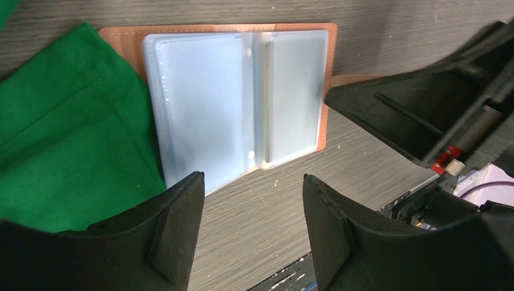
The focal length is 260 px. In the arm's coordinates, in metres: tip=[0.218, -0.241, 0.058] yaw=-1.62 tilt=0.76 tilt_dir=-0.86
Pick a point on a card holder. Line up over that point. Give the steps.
Card holder: pixel (236, 82)
Going straight down, the gripper lands at: (223, 157)
Gap right in the image ≈ 0.012 m
Gap up in the image ≈ 0.049 m
Image right, in the arm's axes = (cos(yaw), sin(yaw)) = (cos(-1.62), sin(-1.62)) = (-0.049, -0.999)
Image up, in the arm's axes = (-sin(yaw), cos(yaw)) = (0.999, -0.049)
Move = gap right × image right + gap up × image up = 0.012 × (-0.049, -0.999) + 0.049 × (0.999, -0.049) = (0.048, -0.014) m
New position = tip + move = (0.218, -0.241) + (0.048, -0.014) = (0.266, -0.255) m
Length of the move = √(0.048² + (-0.014)²) = 0.050 m
Lined up before moving (within 0.02 m)? 0.050 ≥ 0.02, so no
